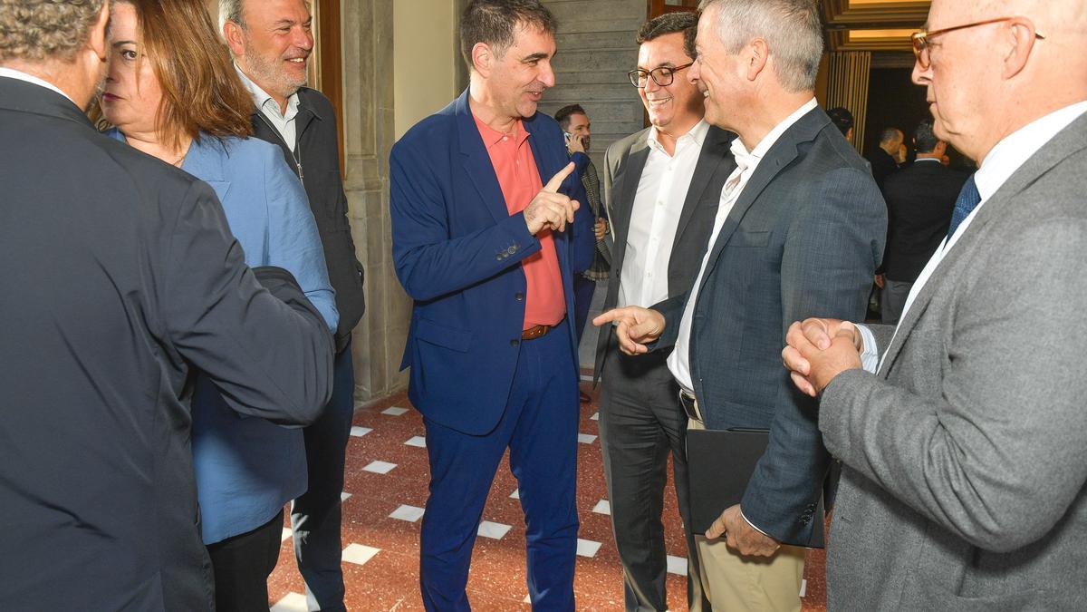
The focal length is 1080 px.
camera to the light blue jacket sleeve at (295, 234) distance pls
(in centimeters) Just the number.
183.5
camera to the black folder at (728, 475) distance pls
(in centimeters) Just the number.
197.0
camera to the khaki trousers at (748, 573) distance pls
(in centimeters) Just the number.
208.4
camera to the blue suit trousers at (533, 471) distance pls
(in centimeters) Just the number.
266.7
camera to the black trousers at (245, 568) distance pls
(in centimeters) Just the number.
184.9
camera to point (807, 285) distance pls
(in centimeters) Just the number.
184.1
